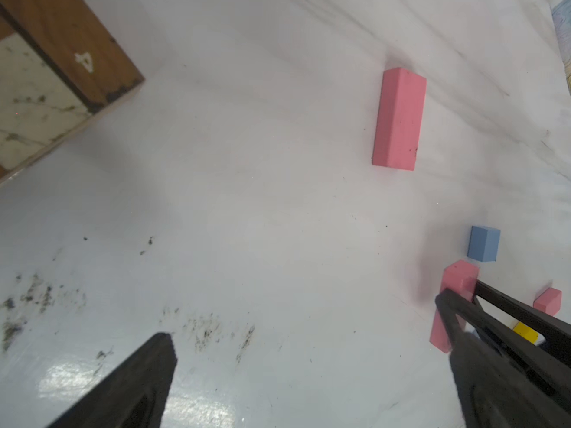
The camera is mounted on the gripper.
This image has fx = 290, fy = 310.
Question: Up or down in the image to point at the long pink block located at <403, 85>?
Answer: Up.

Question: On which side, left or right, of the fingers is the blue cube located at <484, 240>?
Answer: Right.

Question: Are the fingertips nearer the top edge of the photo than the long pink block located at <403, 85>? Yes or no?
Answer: No.

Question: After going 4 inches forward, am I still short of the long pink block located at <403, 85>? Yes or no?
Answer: Yes.

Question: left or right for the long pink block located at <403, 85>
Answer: Right.

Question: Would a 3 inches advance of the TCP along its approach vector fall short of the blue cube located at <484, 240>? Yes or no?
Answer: Yes.

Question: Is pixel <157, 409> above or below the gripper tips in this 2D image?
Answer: Below.

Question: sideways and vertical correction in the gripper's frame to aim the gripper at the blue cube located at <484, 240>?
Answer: Right: 6.4 inches; down: 3.2 inches.

